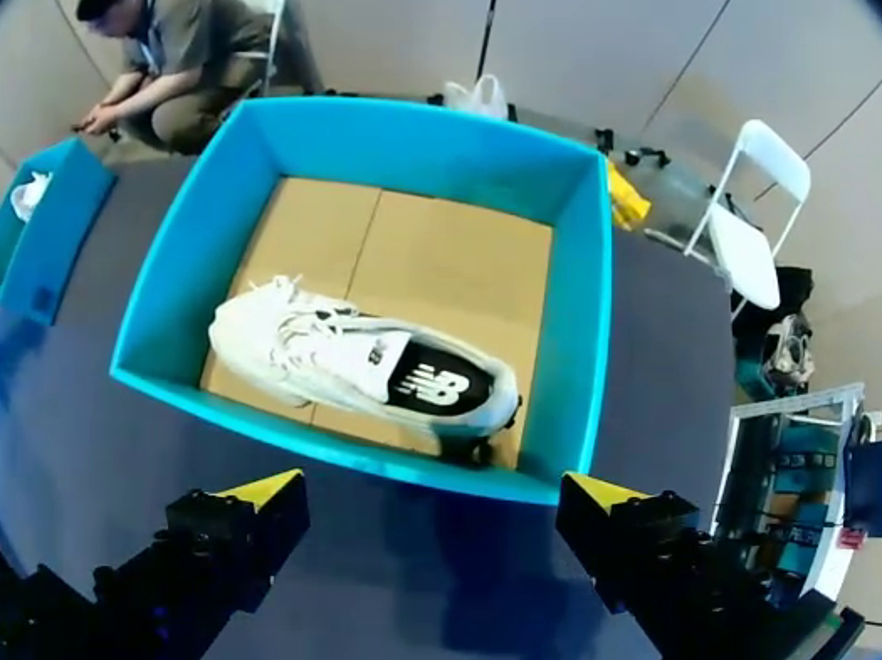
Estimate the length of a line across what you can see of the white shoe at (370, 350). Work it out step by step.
Physical span ≈ 7.2 cm
Opposite edges: (347, 410), (383, 317)
Span in the image = √((383 − 347)² + (410 − 317)²) = 100 px
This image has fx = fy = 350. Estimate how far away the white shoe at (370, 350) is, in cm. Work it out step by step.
Distance = focal length × physical span / span in the image = 350 × 7.2 / 100 = 25.2 cm
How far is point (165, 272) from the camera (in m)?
0.24
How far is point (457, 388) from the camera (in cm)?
30.4
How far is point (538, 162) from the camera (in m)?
0.30
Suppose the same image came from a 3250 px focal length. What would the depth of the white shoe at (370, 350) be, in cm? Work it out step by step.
Distance = focal length × physical span / span in the image = 3250 × 7.2 / 100 = 234.0 cm
